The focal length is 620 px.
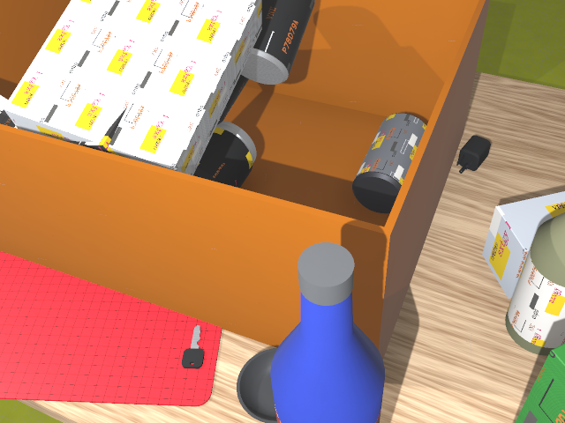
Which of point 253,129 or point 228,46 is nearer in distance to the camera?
point 228,46

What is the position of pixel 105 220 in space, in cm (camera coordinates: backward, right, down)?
(-59.7, -16.9, 0.9)

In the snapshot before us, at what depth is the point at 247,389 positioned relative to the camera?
60.0 centimetres

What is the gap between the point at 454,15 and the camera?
732 millimetres

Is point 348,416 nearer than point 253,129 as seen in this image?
Yes

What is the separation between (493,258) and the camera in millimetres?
676

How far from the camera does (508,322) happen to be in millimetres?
630

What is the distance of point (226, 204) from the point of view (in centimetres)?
49.9

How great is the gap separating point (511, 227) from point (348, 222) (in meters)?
0.247

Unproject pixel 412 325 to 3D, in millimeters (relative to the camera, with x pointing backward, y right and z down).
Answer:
(-648, 136, 119)

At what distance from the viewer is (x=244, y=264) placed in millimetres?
553

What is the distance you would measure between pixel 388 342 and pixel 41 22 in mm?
656

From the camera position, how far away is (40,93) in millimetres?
559

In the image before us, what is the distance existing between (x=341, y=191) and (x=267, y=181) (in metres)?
0.096

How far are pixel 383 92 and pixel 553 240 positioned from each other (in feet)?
1.261

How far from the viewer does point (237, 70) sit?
2.029 feet

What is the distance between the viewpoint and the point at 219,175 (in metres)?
0.714

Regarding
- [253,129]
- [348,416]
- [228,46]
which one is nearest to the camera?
[348,416]

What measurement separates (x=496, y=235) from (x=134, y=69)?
40.3cm

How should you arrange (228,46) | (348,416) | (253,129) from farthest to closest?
(253,129) > (228,46) > (348,416)

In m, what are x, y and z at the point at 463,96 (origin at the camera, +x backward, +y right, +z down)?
(-0.702, 0.204, -0.130)

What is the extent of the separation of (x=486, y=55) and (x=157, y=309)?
218.2 cm
